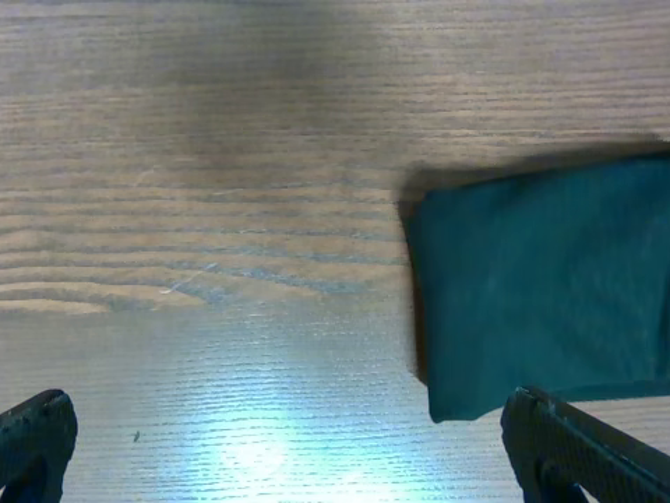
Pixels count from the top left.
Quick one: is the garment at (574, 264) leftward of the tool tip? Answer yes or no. No
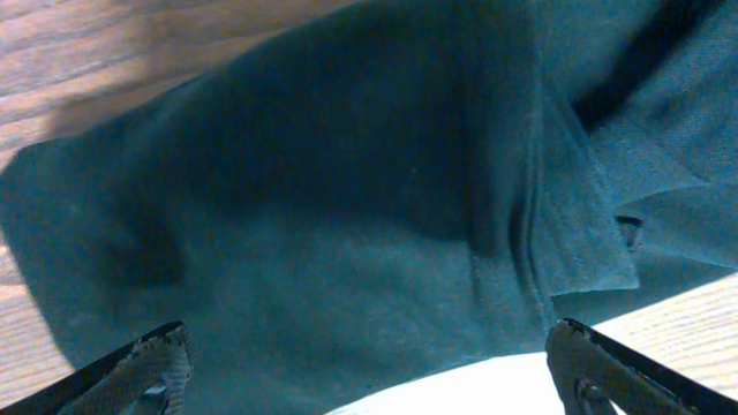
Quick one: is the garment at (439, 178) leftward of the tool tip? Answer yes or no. No
